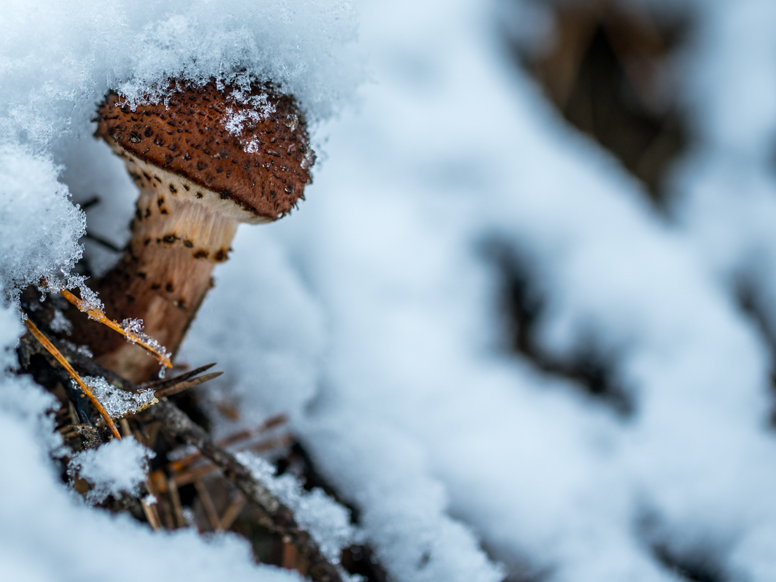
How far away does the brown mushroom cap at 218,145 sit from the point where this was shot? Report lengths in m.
0.129 meters or so.
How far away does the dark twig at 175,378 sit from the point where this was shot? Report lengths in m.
0.140 meters or so.
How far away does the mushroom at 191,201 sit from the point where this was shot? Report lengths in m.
0.144 meters or so.
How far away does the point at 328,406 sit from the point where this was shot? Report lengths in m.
0.184 meters or so.
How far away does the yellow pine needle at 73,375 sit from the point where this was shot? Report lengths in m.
0.124 meters or so.
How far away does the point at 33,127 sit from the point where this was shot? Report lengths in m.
0.125 meters or so.
